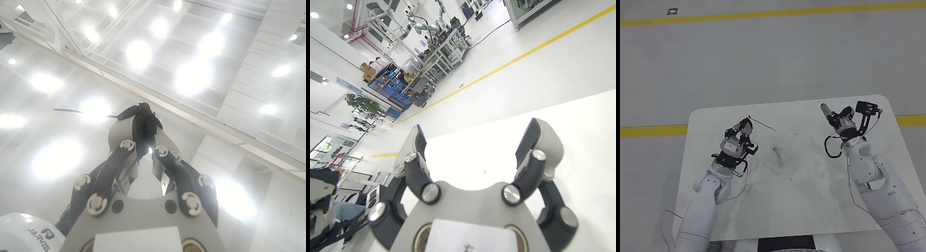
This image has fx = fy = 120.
Of point 71,77 and point 200,165, the camera is closer to point 200,165.
Of point 264,213 and point 165,68, the camera is closer to point 264,213.
The distance between the lens and point 220,76 is three hundred fifty centimetres.
Going straight from point 220,76 to point 71,77 covers four hundred sixty centimetres.
Looking through the camera, point 133,66 is about three hundred thirty-four centimetres away.
